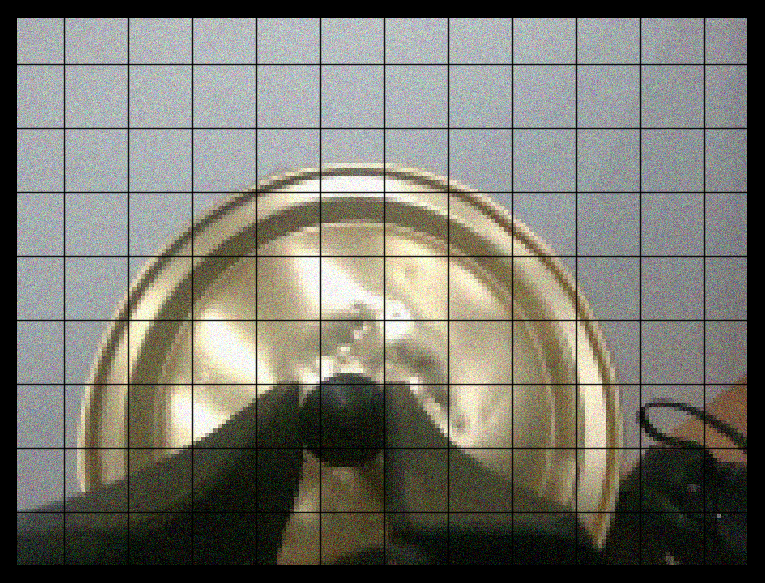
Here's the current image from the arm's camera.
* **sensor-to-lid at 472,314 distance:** 15 centimetres
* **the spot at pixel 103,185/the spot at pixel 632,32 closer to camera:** the spot at pixel 103,185
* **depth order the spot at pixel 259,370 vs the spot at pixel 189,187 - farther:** the spot at pixel 189,187
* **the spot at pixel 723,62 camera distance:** 53 centimetres
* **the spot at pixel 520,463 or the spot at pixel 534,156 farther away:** the spot at pixel 534,156
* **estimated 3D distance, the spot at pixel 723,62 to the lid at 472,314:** 60 centimetres
